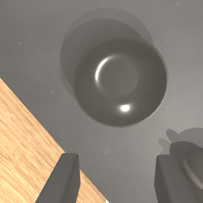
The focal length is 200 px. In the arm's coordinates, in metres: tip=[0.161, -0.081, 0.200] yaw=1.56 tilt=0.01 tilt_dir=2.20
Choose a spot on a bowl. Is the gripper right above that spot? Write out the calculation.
Bowl: at (120, 80)
Where the gripper would land: (116, 73)
Offset right in the picture ≈ 0.006 m
Offset up in the picture ≈ -0.013 m
Picture right, in the arm's axes = (cos(yaw), sin(yaw)) = (cos(1.56), sin(1.56)) = (0.011, 1.000)
Picture up, in the arm's axes = (-sin(yaw), cos(yaw)) = (-1.000, 0.011)
Move = offset right × picture right + offset up × picture up = 0.006 × (0.011, 1.000) + (-0.013) × (-1.000, 0.011) = (0.013, 0.006) m
Goal = tip + move = (0.161, -0.081) + (0.013, 0.006) = (0.174, -0.075) m
Length of the move = √(0.013² + 0.006²) = 0.014 m
Lined up (within 0.02 m)? 0.014 < 0.02, so yes
